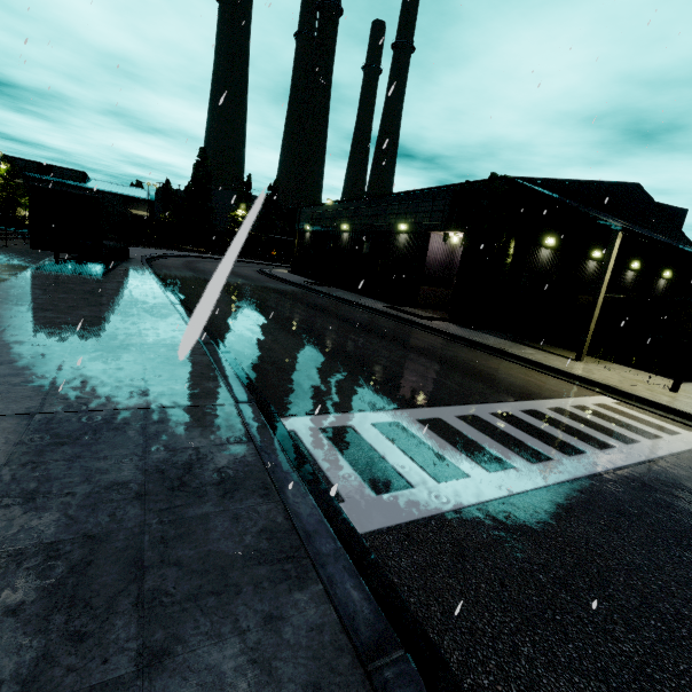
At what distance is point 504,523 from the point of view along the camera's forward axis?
4518 millimetres

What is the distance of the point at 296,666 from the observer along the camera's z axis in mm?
2365

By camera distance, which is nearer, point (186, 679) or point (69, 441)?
point (186, 679)

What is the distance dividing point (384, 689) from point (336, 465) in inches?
117

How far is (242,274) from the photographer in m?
35.5

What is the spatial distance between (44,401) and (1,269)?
1817 centimetres

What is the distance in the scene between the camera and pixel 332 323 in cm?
1645

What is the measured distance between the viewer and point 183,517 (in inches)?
136

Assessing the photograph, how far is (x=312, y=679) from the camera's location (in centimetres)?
230

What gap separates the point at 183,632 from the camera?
246 cm

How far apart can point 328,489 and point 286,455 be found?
2.93ft

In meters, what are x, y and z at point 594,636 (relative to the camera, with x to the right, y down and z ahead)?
(2.16, 2.52, 3.19)

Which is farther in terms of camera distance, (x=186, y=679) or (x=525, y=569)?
(x=525, y=569)

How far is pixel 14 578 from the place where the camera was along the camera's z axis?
2654 millimetres

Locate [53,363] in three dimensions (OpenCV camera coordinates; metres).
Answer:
(-5.11, 0.31, 6.48)

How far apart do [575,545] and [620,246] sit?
2727 cm

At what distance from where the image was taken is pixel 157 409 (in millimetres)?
5439

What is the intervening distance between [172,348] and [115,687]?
7.01 metres

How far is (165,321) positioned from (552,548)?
10563 mm

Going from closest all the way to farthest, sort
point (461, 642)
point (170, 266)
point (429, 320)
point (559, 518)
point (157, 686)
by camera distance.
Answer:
point (157, 686)
point (461, 642)
point (559, 518)
point (429, 320)
point (170, 266)

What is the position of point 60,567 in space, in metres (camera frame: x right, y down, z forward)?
(-2.13, 1.65, 2.78)

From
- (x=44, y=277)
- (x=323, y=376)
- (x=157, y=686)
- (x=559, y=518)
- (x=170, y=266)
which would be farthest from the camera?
(x=170, y=266)
